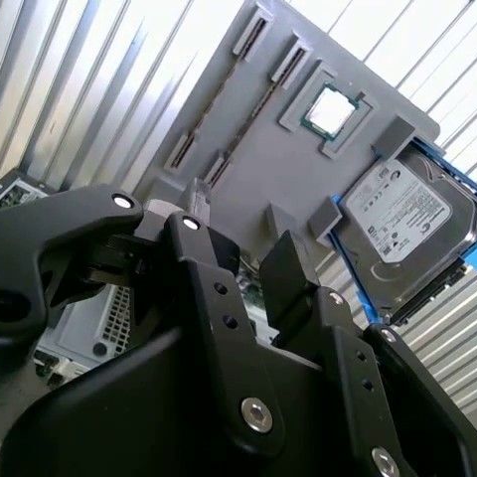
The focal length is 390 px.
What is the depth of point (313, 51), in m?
0.310
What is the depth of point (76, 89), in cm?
33.1
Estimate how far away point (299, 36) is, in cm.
30.5
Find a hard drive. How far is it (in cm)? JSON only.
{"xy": [410, 224], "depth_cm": 28.6}
